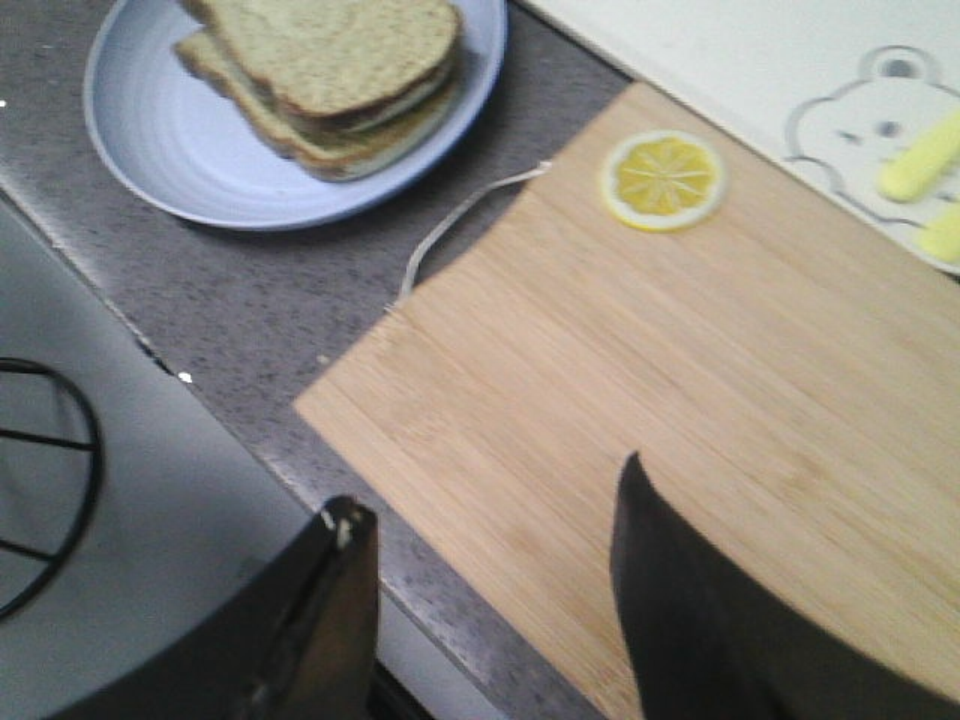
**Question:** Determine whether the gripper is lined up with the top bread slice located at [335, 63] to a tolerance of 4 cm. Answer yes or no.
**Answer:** no

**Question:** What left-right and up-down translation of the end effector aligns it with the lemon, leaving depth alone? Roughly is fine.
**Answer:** right by 8 cm, then up by 2 cm

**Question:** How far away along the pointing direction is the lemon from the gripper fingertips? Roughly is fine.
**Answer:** 26 cm

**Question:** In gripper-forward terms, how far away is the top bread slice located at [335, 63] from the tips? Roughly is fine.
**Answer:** 28 cm

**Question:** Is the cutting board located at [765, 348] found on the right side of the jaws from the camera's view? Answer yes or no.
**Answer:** yes

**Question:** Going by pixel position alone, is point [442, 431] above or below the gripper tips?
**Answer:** above

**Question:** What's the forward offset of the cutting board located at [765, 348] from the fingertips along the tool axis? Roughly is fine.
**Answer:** 21 cm

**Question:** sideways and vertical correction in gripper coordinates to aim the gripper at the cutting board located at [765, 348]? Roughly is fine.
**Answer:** right by 12 cm, then down by 5 cm

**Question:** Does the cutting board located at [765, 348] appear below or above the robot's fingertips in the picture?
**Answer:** above

